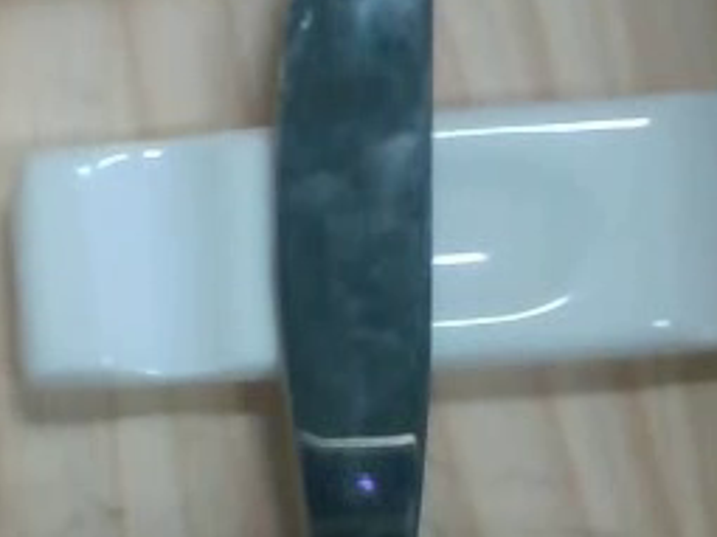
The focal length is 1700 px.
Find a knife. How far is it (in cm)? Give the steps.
Location: (358, 209)
Endpoints: (291, 412), (428, 413)
Span in the image = √((428 - 291)² + (413 - 412)²) = 137 px
Real span ≈ 1.8 cm
Depth = focal length · real span / span in the image = 1700 · 1.8 / 137 = 22.3 cm
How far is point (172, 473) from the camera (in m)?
0.227
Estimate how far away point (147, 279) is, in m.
0.224
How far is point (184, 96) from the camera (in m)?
0.230
